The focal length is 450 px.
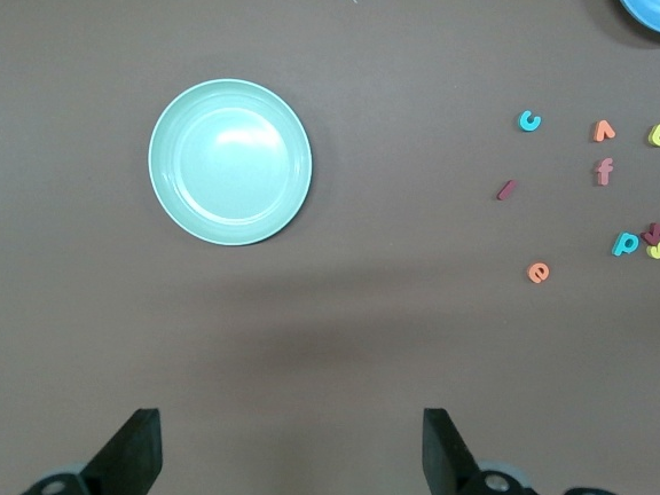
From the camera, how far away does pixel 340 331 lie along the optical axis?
592 millimetres

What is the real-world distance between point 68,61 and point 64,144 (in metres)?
0.101

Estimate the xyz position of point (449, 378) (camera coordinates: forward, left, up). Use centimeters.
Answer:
(60.4, -16.2, -17.8)

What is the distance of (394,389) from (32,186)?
54.3 centimetres

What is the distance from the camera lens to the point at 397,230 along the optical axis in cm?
57.3

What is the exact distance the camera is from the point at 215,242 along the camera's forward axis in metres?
0.551

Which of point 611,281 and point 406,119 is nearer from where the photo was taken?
point 406,119

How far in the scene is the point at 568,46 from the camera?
54.1cm

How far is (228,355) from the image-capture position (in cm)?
59.4

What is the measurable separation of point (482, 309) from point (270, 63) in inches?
16.31

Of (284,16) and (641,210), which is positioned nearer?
(284,16)

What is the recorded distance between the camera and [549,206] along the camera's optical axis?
0.571m

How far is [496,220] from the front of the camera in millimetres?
573

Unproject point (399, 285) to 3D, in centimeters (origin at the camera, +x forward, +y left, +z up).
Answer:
(58.3, -9.0, -5.0)

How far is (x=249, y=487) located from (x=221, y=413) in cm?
12.0

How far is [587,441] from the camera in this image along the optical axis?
0.622 meters

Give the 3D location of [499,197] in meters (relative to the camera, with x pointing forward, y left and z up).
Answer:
(0.565, -0.214, 0.063)

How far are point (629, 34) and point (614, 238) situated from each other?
0.248 m

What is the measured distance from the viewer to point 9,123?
543 mm

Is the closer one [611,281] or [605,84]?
[605,84]

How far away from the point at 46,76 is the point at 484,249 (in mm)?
590
